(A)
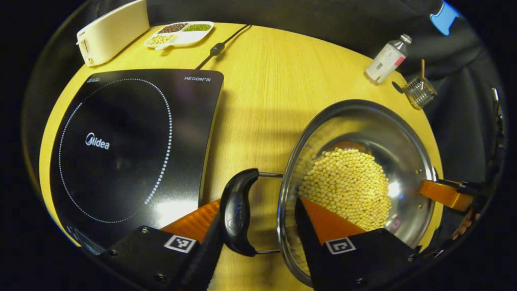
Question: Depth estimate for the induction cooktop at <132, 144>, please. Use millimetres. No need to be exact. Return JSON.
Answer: {"result_mm": 130}

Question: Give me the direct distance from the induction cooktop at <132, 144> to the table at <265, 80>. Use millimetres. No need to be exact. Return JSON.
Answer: {"result_mm": 216}

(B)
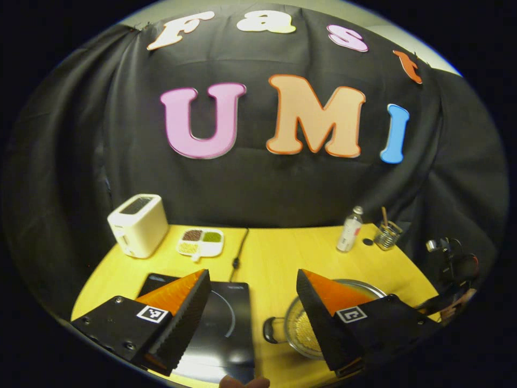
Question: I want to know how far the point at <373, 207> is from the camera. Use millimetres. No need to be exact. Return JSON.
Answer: {"result_mm": 626}

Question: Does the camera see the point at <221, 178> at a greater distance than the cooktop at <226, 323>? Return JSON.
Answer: {"result": true}

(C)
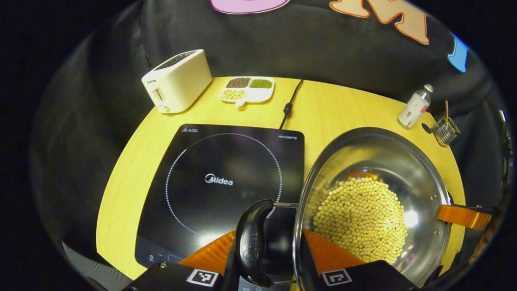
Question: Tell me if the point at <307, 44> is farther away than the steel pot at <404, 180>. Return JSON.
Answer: {"result": true}

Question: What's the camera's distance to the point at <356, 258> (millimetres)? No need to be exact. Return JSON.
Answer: {"result_mm": 68}

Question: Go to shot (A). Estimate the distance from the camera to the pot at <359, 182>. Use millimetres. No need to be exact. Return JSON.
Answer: {"result_mm": 186}

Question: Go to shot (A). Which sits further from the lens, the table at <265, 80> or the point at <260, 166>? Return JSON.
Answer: {"result": "table at <265, 80>"}

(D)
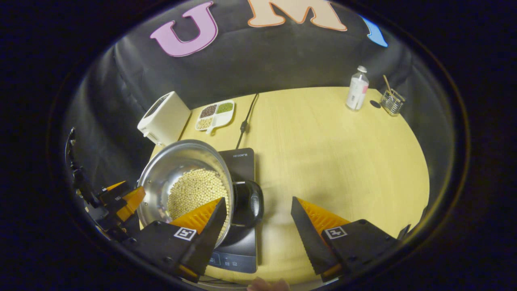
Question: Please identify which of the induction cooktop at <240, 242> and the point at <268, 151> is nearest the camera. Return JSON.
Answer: {"result": "induction cooktop at <240, 242>"}

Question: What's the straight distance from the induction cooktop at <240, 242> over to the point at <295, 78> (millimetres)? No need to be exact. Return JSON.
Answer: {"result_mm": 624}

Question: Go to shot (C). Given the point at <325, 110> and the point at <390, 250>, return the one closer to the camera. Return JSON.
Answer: {"result": "point at <390, 250>"}

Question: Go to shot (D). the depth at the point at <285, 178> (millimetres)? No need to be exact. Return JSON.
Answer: {"result_mm": 304}

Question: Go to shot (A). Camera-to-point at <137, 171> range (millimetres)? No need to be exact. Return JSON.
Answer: {"result_mm": 122}

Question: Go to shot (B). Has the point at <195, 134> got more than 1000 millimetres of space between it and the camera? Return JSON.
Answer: {"result": false}

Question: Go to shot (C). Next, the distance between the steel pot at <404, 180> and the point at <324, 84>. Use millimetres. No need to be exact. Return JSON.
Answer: {"result_mm": 424}

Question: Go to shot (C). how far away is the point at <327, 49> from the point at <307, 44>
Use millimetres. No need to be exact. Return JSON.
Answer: {"result_mm": 64}

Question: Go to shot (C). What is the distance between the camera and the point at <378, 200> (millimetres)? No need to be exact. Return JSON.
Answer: {"result_mm": 175}

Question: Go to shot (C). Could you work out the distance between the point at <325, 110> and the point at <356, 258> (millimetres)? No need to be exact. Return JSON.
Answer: {"result_mm": 396}

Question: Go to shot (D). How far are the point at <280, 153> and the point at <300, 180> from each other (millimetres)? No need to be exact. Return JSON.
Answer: {"result_mm": 100}

